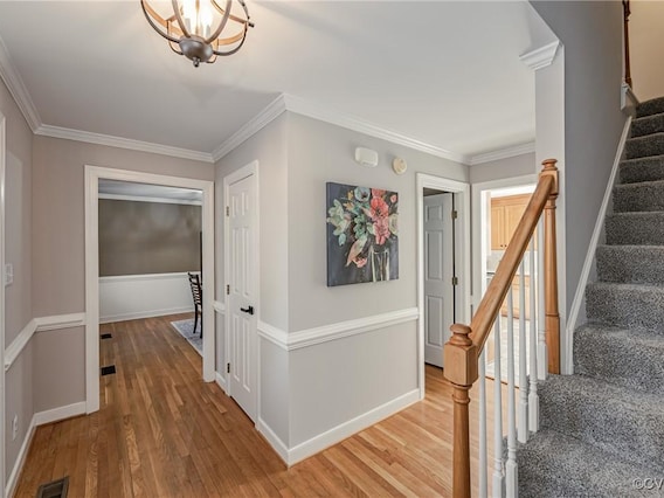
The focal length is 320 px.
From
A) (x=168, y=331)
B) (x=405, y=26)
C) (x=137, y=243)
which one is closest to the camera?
(x=405, y=26)

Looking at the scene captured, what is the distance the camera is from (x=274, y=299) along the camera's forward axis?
2.34 m

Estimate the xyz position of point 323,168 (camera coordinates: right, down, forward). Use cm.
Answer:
(-6, -58, 235)

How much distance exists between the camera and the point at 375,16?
1.41 metres

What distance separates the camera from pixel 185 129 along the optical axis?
2.69 metres

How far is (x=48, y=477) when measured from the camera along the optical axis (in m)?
2.03

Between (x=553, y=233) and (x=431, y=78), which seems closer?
(x=553, y=233)

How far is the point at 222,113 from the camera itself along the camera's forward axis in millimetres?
2408

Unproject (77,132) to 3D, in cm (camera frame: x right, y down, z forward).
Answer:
(-214, -98, 273)

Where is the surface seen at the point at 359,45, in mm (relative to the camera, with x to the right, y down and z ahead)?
(135, -1009, 1606)

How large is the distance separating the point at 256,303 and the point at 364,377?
1.04 m

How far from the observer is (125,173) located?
2.96 metres

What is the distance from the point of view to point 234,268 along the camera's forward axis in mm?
3031

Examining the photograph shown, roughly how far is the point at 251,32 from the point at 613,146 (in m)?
2.29

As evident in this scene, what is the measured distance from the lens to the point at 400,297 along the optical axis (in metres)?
2.92

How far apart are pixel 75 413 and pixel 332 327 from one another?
234 cm

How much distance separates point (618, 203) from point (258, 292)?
249cm

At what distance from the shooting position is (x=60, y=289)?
2702mm

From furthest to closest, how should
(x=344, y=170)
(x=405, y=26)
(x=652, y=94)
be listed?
1. (x=652, y=94)
2. (x=344, y=170)
3. (x=405, y=26)

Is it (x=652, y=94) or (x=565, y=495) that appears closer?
(x=565, y=495)

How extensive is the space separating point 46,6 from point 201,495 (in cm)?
252

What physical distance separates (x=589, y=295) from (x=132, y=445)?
3070 mm

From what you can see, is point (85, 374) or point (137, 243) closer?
point (85, 374)
